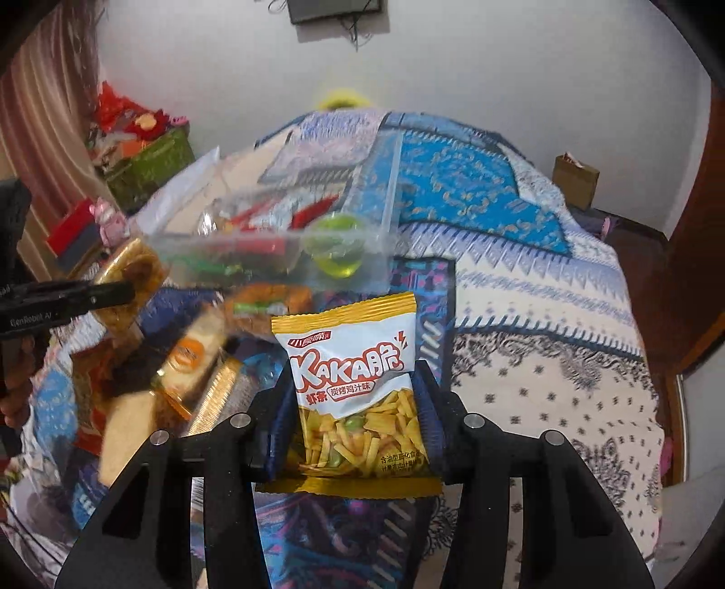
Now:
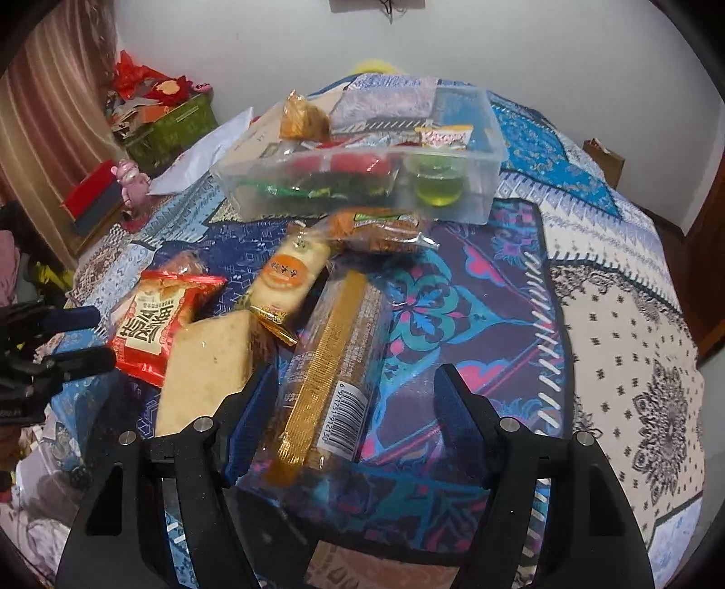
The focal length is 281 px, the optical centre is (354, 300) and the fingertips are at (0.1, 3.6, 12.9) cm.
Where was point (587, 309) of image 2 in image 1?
[485, 388]
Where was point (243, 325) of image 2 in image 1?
[149, 404]
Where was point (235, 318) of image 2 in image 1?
[146, 397]
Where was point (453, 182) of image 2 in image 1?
[346, 258]
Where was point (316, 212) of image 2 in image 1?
[235, 284]
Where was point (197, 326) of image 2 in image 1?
[123, 400]
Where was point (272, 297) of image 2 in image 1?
[175, 378]
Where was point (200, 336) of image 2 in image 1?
[125, 409]
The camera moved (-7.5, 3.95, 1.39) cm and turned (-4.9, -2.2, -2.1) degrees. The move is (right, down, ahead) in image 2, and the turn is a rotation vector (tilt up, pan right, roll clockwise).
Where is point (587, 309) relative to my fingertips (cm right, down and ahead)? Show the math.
Same point in image 1: (485, 388)
Lens distortion: too large to triangulate
Depth by eye ≈ 14.7 cm
Right of the camera ≈ 16.4 cm
Down from the camera ≈ 0.6 cm
From the fingertips = (right, down, depth) - fingertips = (16.4, 0.6, 14.7) - (0.1, 3.6, 12.9) = (16.3, -3.0, 1.8) cm
Between the fingers? no
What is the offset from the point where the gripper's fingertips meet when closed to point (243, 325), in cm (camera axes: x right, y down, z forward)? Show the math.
Same point in image 1: (149, 404)
Lens distortion: too large to triangulate
Depth by eye ≈ 13.9 cm
Right of the camera ≈ -5.8 cm
Down from the camera ≈ 1.3 cm
From the fingertips = (right, down, depth) - fingertips = (-5.8, 1.3, 13.9) - (0.1, 3.6, 12.9) = (-5.9, -2.3, 1.0) cm
Between the fingers? no
